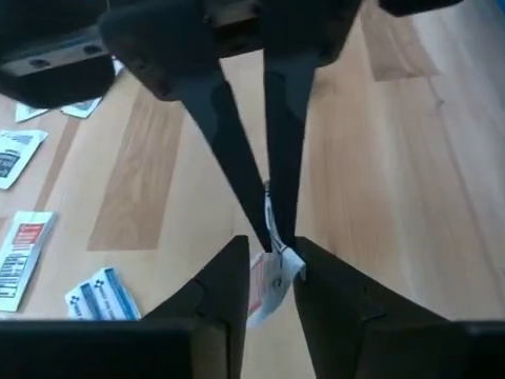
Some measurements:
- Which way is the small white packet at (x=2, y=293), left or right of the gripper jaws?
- Left.
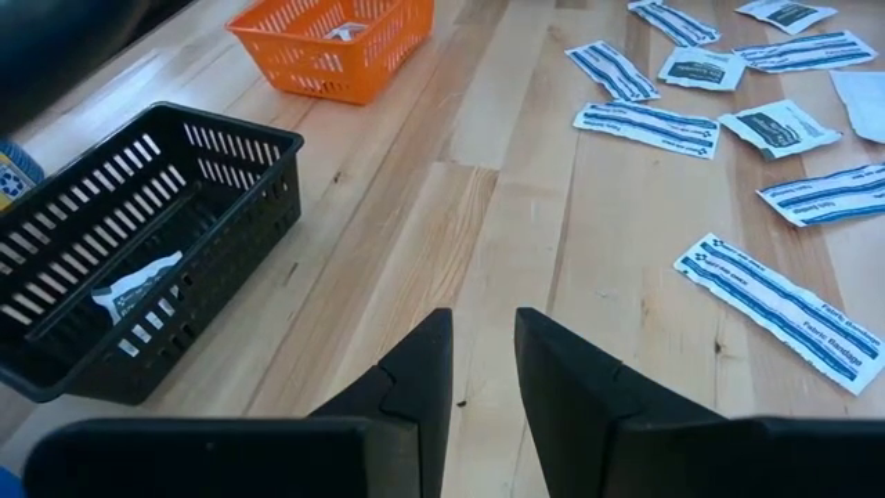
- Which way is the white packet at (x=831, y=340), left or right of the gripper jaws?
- Right.
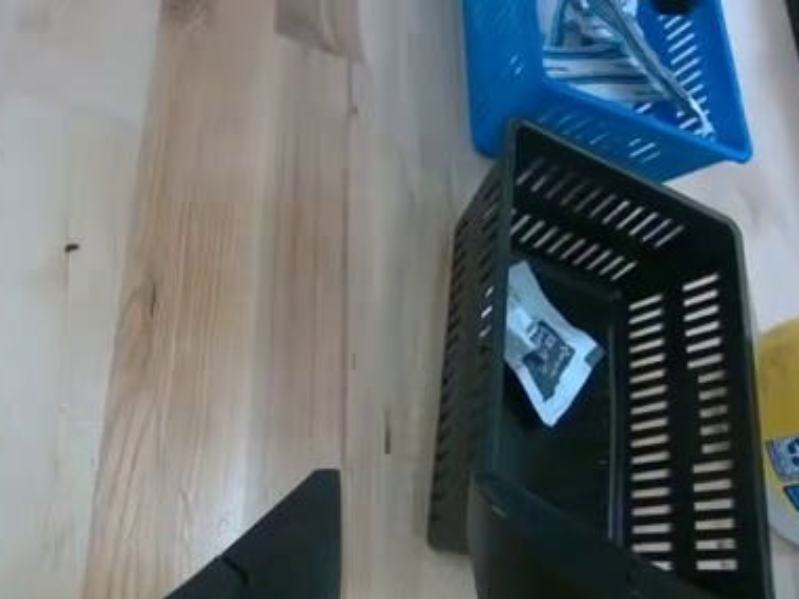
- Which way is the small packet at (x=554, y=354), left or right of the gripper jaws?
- Right.
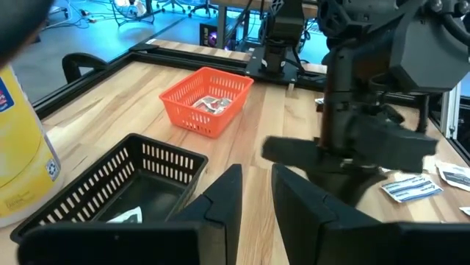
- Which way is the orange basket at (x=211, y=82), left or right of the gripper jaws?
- Left.
